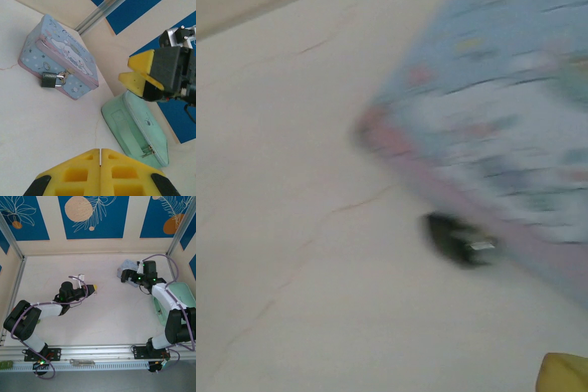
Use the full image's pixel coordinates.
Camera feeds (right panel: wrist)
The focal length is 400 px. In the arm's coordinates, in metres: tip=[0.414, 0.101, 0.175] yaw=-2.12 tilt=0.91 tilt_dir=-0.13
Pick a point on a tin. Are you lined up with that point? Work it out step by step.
Tin: at (529, 130)
Where the gripper would land if lowered vertically: (468, 370)
Offset right in the image ≈ 0.051 m
Offset up in the image ≈ 0.101 m
Image right, in the arm's axes = (cos(yaw), sin(yaw)) = (cos(-2.12), sin(-2.12)) = (-0.522, -0.853)
Image up, in the arm's axes = (-sin(yaw), cos(yaw)) = (0.853, -0.522)
Move = offset right × image right + offset up × image up = 0.051 × (-0.522, -0.853) + 0.101 × (0.853, -0.522) = (0.060, -0.096) m
Goal = tip + move = (0.414, 0.101) + (0.060, -0.096) = (0.474, 0.005) m
Distance to move = √(0.060² + (-0.096)²) = 0.113 m
Lined up (within 0.02 m)? 0.113 ≥ 0.02, so no
